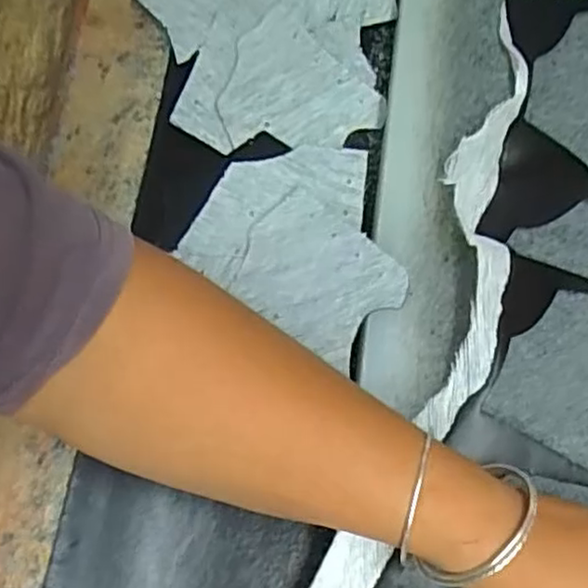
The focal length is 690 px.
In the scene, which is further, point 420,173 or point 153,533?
point 420,173

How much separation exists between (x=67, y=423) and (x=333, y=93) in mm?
275

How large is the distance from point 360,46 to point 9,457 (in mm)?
331

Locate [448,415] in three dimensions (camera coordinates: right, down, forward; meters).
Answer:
(0.081, 0.064, 0.349)

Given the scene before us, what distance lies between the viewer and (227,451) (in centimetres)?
27.5

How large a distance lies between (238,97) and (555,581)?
12.88 inches

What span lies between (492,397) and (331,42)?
25.5cm

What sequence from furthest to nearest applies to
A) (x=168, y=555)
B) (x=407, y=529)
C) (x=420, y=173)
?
(x=420, y=173)
(x=168, y=555)
(x=407, y=529)

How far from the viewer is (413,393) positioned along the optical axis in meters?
0.356

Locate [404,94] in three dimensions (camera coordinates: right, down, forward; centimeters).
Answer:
(6.9, -12.0, 43.2)

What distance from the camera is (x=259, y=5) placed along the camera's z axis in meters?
0.458

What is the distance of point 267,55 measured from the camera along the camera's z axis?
450 mm

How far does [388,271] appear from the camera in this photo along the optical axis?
0.375 m

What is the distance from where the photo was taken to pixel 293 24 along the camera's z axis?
0.456 metres

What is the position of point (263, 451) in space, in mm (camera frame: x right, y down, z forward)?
(-12, 65, 274)

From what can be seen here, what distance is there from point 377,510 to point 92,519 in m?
0.157

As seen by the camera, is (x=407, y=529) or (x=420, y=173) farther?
(x=420, y=173)

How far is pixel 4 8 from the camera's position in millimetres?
396

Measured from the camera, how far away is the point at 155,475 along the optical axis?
0.297 meters

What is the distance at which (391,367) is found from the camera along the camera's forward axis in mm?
363

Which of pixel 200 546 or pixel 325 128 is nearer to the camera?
pixel 200 546

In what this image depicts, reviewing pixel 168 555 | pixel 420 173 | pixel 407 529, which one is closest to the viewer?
pixel 407 529

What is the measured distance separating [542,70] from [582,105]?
33 mm
